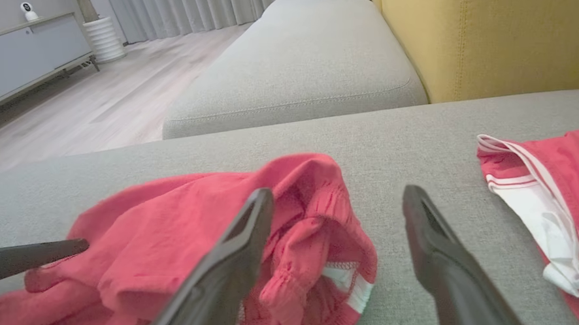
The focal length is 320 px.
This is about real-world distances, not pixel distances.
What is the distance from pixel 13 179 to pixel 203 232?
19.41 inches

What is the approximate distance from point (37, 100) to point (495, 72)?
302.4cm

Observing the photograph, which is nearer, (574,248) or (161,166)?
(574,248)

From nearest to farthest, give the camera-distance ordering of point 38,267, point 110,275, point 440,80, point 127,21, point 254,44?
1. point 110,275
2. point 38,267
3. point 440,80
4. point 254,44
5. point 127,21

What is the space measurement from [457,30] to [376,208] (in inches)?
15.12

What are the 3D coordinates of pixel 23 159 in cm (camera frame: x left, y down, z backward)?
(124.4, -1.2, -164.7)

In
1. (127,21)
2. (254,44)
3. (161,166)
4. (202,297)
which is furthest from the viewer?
(127,21)

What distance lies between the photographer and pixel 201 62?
2539 millimetres

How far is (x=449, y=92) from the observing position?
541 mm

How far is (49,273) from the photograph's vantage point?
9.47 inches

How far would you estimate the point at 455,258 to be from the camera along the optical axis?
7.1cm

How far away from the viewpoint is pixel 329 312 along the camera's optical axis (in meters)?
0.178

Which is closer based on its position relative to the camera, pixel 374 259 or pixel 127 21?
pixel 374 259

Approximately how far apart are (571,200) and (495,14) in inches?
14.65

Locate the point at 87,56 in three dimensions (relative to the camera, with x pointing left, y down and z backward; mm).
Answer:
(1686, -891, -2929)

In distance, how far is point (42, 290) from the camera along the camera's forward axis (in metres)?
0.240

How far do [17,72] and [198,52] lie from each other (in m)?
1.206

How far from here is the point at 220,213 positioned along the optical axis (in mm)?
199

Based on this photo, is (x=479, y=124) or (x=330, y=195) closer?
(x=330, y=195)

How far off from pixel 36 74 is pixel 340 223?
298.5 cm

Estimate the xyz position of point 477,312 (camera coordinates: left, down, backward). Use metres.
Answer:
(-0.037, 0.030, -0.058)

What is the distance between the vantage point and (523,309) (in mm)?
169

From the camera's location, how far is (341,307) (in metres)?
0.179
